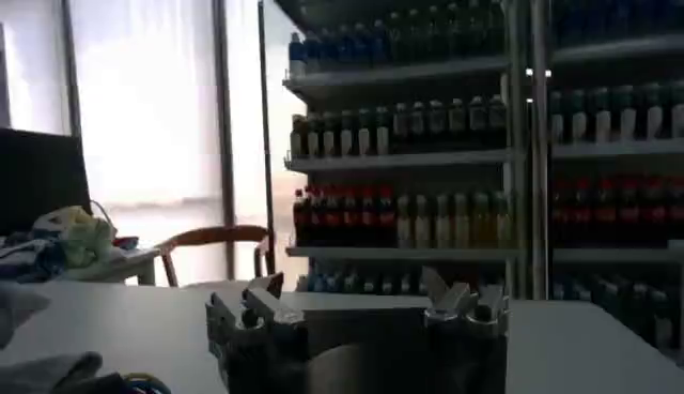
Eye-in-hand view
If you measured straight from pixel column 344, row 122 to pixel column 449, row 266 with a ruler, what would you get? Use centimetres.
73.4 centimetres

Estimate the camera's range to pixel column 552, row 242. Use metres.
1.156 metres

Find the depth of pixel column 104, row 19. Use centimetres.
235.2 centimetres

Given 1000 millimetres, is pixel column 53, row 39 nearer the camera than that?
no

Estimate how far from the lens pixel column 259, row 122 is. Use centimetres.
215.3 centimetres

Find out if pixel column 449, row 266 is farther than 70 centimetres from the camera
yes

